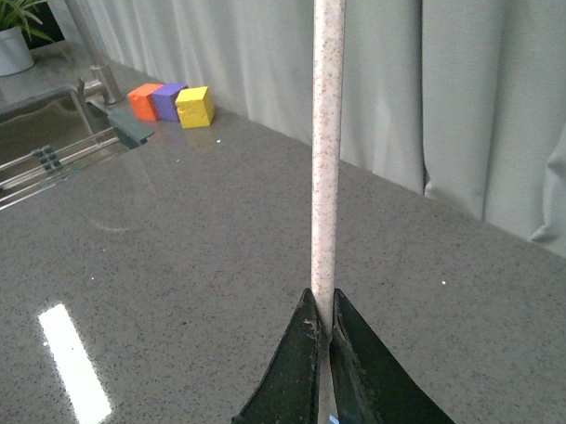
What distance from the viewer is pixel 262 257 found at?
1.522 ft

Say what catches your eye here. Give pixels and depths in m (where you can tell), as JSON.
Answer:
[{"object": "potted plant", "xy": [7, 32]}, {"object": "metal sink", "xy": [49, 147], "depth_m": 0.820}, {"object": "stick", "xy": [323, 157], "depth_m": 0.081}]

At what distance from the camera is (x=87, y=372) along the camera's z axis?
0.369m

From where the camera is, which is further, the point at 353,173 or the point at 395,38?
the point at 353,173

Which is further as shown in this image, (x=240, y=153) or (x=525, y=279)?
(x=240, y=153)

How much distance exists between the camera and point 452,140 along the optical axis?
1.401 feet

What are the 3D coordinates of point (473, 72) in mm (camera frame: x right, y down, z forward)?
(190, -139, 369)

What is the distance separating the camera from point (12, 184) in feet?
2.520

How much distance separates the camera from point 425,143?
0.455 metres

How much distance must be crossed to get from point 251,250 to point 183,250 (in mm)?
94

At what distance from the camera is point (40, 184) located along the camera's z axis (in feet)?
2.451

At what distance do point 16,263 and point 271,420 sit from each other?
0.600 m

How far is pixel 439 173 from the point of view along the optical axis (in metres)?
0.467

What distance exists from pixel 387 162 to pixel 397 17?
0.198 m

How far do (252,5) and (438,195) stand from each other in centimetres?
41.0

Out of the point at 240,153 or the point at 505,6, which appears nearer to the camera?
the point at 505,6

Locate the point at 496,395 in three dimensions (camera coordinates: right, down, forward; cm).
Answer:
(17.8, 15.3, 30.4)

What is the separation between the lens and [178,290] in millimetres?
438
